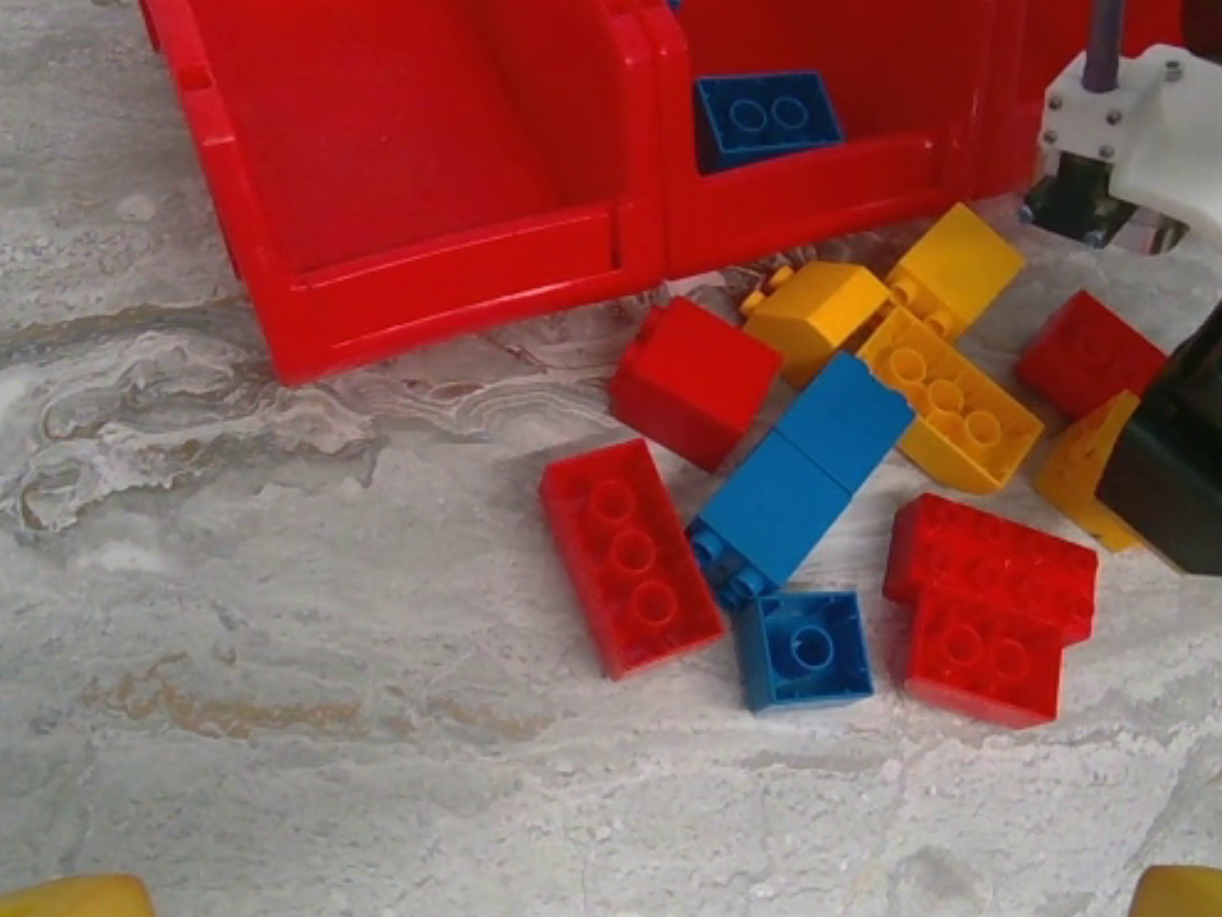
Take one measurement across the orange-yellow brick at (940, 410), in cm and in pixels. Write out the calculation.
Real size ≈ 6.5 cm
Edges: (863, 346), (1014, 472)
Apparent size = √((1014 - 863)² + (472 - 346)²) = 197 px
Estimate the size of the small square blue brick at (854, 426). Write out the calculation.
Real size ≈ 3.1 cm
Edges: (808, 388), (886, 452)
Apparent size = √((886 - 808)² + (452 - 388)²) = 101 px
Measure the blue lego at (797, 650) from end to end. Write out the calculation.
Real size ≈ 3.8 cm
Edges: (739, 660), (866, 639)
Apparent size = √((866 - 739)² + (660 - 639)²) = 129 px
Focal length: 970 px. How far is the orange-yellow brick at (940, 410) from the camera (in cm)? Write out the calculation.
Distance = focal length × real size / apparent size = 970 × 6.5 / 197 = 32.0 cm
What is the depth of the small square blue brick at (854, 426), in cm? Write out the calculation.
Distance = focal length × real size / apparent size = 970 × 3.1 / 101 = 29.8 cm
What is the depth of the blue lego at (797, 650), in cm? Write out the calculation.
Distance = focal length × real size / apparent size = 970 × 3.8 / 129 = 28.6 cm
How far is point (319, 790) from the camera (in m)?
0.261
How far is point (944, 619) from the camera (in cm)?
29.5
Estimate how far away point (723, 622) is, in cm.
27.5
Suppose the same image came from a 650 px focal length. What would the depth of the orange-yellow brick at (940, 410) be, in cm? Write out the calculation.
Distance = focal length × real size / apparent size = 650 × 6.5 / 197 = 21.4 cm
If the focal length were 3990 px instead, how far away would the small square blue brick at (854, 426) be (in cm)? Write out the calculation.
Distance = focal length × real size / apparent size = 3990 × 3.1 / 101 = 122.5 cm
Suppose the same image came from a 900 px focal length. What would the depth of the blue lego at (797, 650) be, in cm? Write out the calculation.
Distance = focal length × real size / apparent size = 900 × 3.8 / 129 = 26.5 cm
